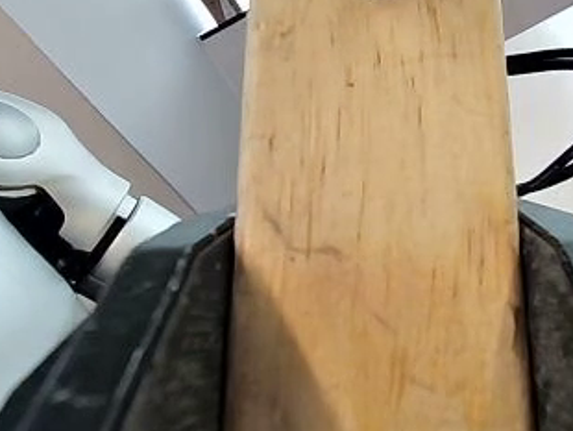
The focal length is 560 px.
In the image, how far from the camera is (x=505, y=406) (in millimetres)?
73

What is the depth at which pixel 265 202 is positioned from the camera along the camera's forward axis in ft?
0.289

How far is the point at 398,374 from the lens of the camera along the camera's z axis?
0.251 feet

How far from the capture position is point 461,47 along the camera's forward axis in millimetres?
91

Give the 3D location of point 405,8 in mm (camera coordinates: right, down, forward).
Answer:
(21, -36, 95)

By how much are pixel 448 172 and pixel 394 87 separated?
1.7 cm

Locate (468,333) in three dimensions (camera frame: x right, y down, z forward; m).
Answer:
(0.026, 0.017, 0.076)

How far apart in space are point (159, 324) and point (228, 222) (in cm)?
2.8

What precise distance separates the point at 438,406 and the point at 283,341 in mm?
23

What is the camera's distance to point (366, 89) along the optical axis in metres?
0.091

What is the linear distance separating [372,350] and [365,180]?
2.6cm

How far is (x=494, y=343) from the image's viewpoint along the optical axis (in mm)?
76

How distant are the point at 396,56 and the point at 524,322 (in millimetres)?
48

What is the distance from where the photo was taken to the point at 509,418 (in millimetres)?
73

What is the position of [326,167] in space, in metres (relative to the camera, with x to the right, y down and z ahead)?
(0.006, -0.008, 0.088)

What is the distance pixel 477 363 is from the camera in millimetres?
75

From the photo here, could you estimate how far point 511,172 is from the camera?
8.4 centimetres

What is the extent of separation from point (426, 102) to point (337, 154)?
0.056 feet
